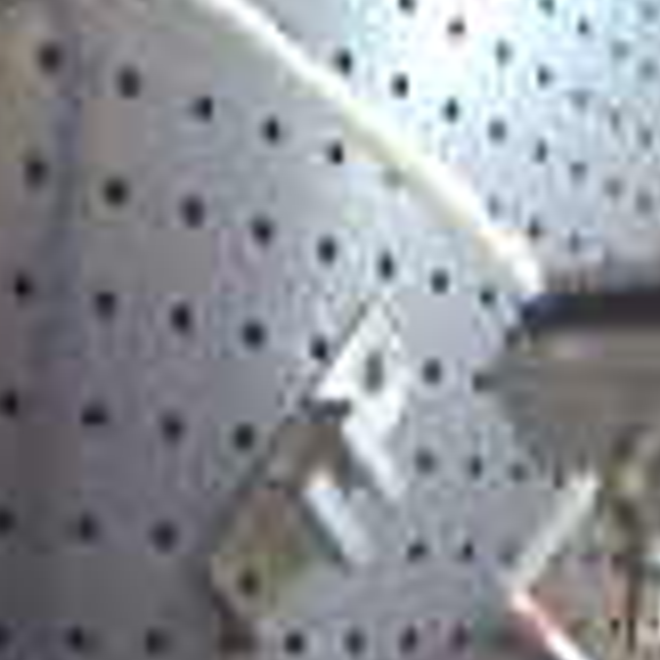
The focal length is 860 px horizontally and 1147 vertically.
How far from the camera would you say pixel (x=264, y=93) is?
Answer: 0.270 m
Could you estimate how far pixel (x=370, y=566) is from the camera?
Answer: 0.292 m
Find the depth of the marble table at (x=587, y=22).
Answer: marble table not visible
